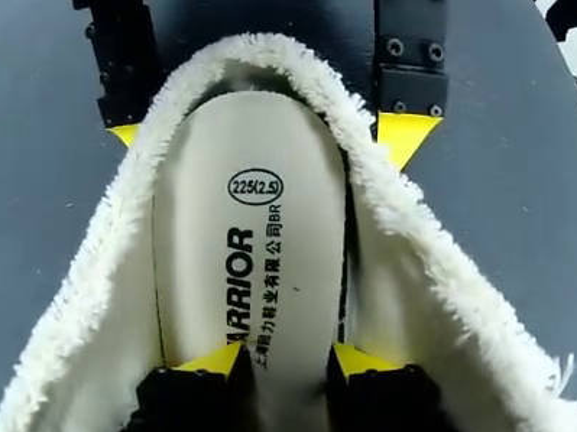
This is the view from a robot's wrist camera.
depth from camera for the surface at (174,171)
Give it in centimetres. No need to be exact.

9

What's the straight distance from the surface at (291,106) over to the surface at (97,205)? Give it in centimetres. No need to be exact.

10

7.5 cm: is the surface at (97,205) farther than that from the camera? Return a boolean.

true

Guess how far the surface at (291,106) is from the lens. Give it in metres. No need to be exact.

0.09

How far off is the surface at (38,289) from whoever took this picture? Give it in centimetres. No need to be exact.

12

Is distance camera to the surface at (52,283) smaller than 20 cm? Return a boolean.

true

